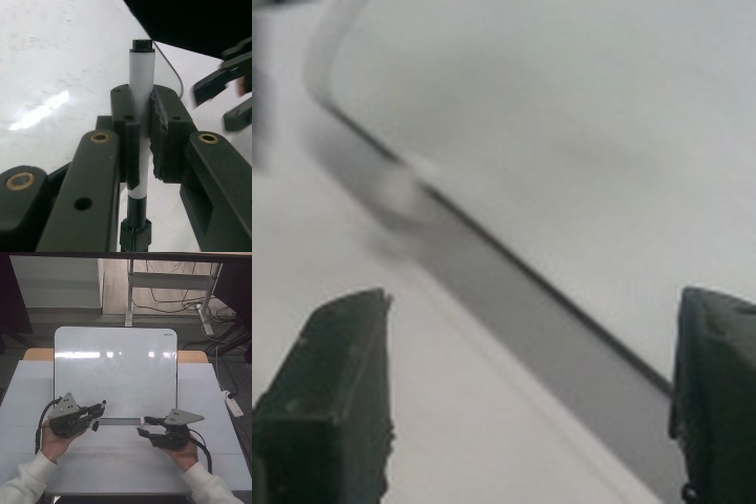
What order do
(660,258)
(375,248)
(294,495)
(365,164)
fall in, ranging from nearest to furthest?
(294,495) < (660,258) < (375,248) < (365,164)

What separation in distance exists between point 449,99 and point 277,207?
9.6cm

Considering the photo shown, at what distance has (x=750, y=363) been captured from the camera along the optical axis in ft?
0.272

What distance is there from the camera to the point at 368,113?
307 millimetres

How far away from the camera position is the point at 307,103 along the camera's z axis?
402mm

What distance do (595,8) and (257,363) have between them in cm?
16.3

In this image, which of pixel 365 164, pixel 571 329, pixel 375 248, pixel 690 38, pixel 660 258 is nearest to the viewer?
pixel 660 258

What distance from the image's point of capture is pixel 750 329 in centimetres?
9.2

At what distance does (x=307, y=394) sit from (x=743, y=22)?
0.599 feet

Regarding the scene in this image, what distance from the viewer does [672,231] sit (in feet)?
0.660

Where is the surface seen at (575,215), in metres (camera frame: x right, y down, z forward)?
(0.021, -0.011, 0.223)

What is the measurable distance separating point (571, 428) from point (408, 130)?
0.440 feet

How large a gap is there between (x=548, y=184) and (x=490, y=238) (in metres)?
0.025

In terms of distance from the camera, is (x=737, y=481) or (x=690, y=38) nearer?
(x=737, y=481)

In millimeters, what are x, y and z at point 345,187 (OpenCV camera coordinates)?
(-71, -28, 330)

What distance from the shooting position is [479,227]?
0.801 ft

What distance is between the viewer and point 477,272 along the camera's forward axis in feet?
0.905

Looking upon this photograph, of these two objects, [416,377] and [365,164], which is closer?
[416,377]

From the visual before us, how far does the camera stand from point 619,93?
0.231 m

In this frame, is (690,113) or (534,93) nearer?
(690,113)

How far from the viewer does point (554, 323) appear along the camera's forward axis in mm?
251

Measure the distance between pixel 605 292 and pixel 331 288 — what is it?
11.4cm

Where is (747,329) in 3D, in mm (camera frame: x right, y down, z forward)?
(30, 10, 92)
